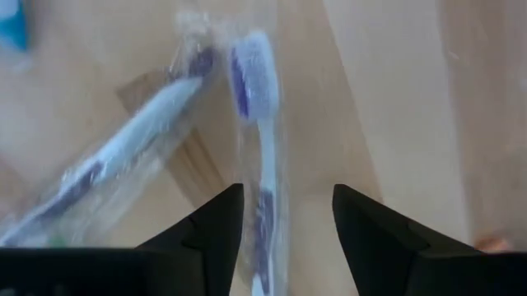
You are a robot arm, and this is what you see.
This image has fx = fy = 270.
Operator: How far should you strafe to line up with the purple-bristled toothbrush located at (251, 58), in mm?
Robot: Around 15 millimetres left.
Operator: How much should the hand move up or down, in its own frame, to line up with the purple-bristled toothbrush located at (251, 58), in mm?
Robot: Move the gripper 52 millimetres up.
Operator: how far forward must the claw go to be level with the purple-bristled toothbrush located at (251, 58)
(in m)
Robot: It's 0.014 metres.
